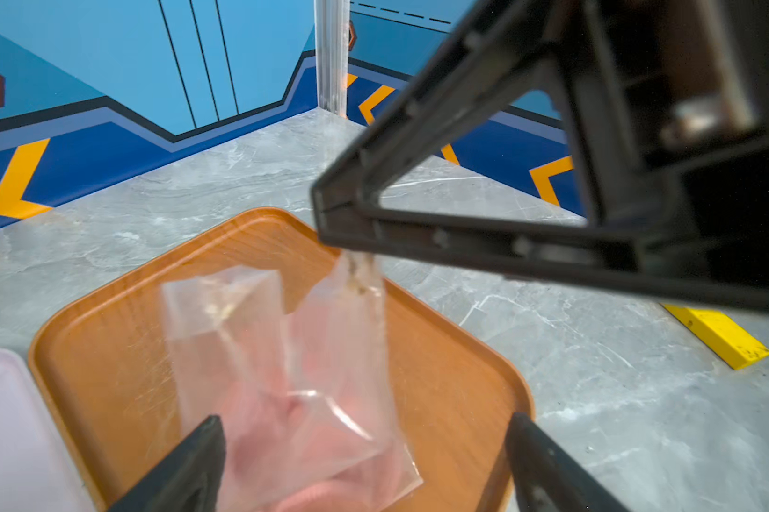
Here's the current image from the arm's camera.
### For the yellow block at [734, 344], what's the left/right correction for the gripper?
305 mm to the right or so.

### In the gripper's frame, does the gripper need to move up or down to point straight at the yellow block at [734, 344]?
Move the gripper down.

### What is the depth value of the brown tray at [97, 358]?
224 mm from the camera.

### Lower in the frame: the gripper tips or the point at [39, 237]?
In the frame, the gripper tips appear lower than the point at [39, 237].

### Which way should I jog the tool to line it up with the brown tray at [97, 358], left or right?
Going by the photo, left.

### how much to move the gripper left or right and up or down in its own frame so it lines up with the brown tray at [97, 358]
You'd move 192 mm to the left and 76 mm down.

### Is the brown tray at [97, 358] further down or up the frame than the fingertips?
In the frame, the brown tray at [97, 358] appears further up.

